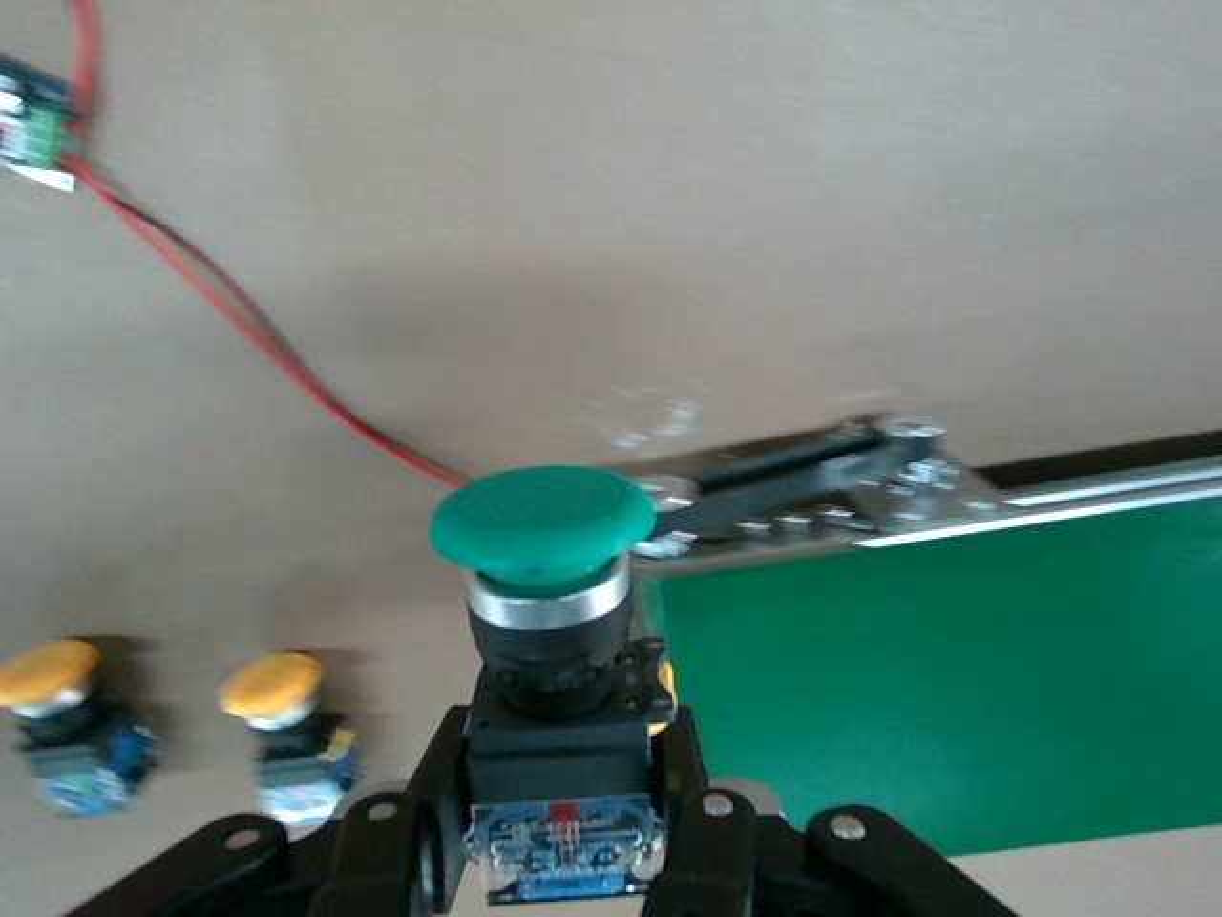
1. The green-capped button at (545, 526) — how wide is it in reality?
~1.5in.
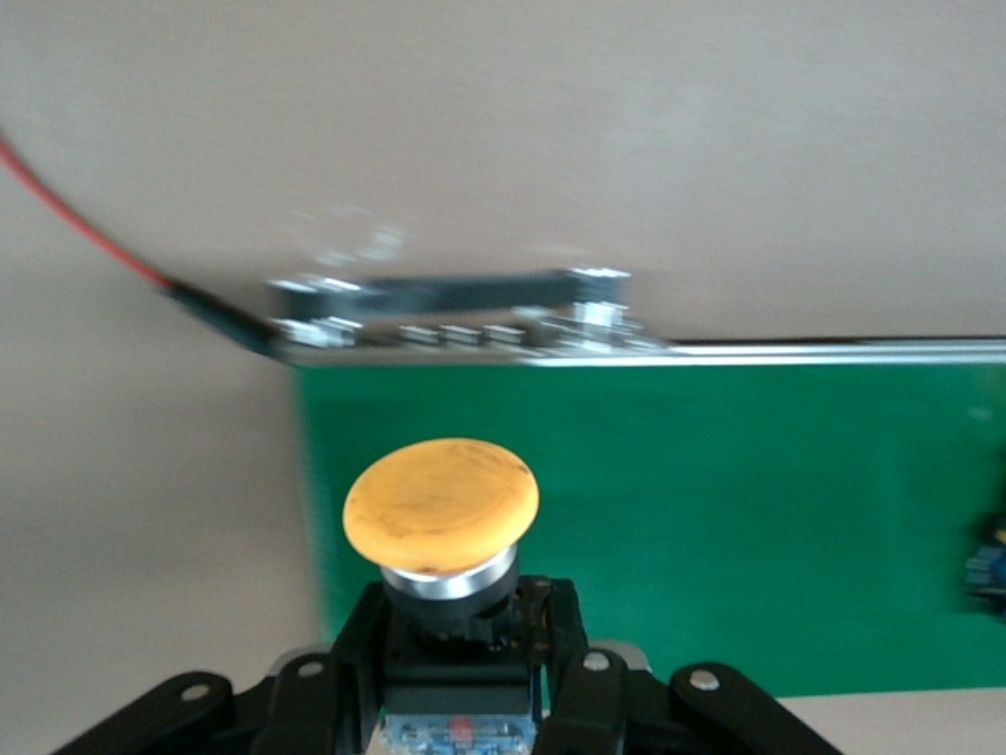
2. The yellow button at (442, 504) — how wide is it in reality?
~1.5in.
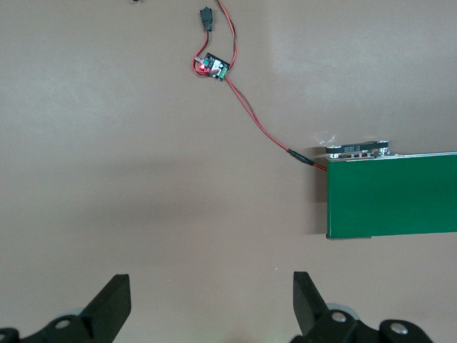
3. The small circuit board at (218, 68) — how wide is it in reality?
~1.2in.
